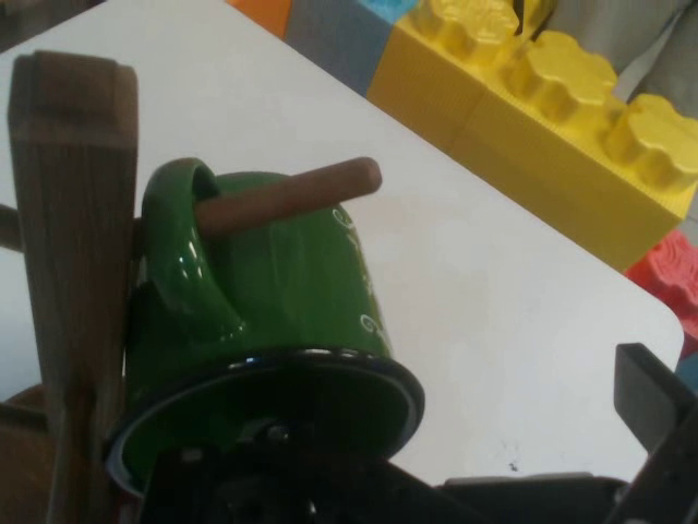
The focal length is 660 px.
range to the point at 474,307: 21.0 in
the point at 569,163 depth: 33.9 in
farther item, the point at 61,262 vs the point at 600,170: The point at 600,170
